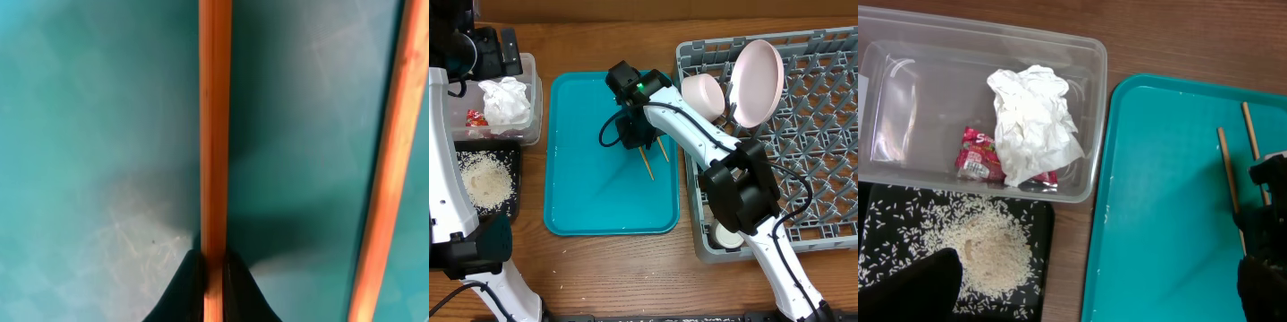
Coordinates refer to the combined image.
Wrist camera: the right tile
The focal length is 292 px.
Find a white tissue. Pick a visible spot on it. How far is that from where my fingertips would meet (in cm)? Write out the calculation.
Where the fingertips would meet: at (1098, 264), depth ≈ 9.5 cm
White tissue: at (1033, 125), depth ≈ 37.4 cm
Ahead = object depth − fingertip depth = 37.4 − 9.5 = 27.9 cm
Right of the fingertips ≈ -8.6 cm
Down from the fingertips ≈ -8.1 cm
Distance = √(ahead² + right² + down²) = √(27.9² + (-8.6)² + (-8.1)²) = 30.3 cm
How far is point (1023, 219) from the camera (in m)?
0.407
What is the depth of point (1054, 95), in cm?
39.7
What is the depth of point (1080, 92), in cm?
42.2
